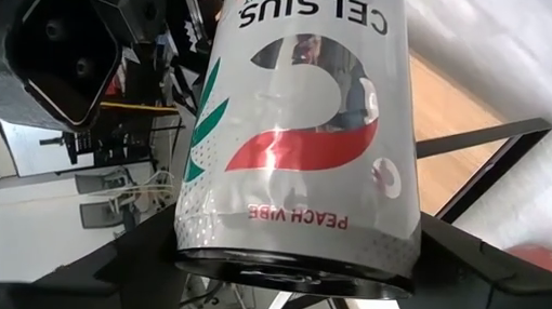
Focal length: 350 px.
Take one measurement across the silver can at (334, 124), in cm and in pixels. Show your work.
Actual span ≈ 4.8 cm
Opposite edges: (198, 116), (411, 129)
Span in the image = √((411 - 198)² + (129 - 116)²) = 213 px
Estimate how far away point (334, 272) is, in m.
0.063
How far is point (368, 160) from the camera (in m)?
0.067
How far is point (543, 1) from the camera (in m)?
0.246
